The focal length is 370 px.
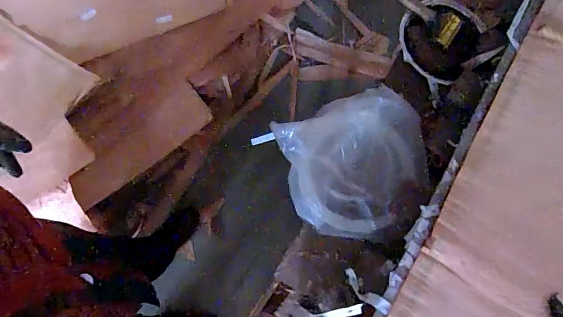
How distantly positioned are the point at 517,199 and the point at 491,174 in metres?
0.045

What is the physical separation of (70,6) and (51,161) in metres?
0.411

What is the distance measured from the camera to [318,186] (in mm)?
605

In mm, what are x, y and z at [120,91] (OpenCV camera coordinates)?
(-413, -172, 954)

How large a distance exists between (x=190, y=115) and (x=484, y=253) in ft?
2.828

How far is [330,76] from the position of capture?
4.851 feet

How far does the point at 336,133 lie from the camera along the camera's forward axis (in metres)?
0.588

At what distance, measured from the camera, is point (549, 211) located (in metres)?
0.488

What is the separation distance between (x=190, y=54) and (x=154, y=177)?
0.385 m

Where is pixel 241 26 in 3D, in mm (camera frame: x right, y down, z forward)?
(-129, -421, 1186)

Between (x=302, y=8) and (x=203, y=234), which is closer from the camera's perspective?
(x=203, y=234)

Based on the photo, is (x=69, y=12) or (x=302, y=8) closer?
(x=69, y=12)

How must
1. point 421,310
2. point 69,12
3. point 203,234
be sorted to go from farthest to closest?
point 203,234, point 69,12, point 421,310

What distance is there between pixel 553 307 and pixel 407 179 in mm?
237

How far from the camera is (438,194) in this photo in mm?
481

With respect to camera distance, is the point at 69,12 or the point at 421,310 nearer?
the point at 421,310

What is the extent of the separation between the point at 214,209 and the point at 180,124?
296mm

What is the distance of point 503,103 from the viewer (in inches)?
20.86

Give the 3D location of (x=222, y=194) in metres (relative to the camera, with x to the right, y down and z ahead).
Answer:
(-0.190, 0.117, 1.209)

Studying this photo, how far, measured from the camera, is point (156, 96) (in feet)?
3.415

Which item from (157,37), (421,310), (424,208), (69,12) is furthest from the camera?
(157,37)

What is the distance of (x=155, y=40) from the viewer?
100.0 cm

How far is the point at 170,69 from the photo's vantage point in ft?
3.440
